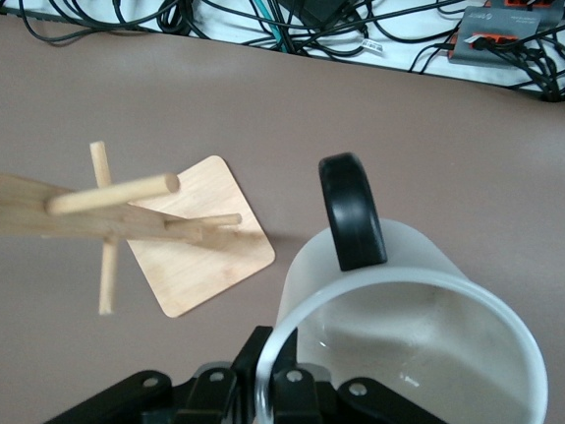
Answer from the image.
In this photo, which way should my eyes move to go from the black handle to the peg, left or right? Left
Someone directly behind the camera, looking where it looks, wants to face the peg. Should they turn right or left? Left
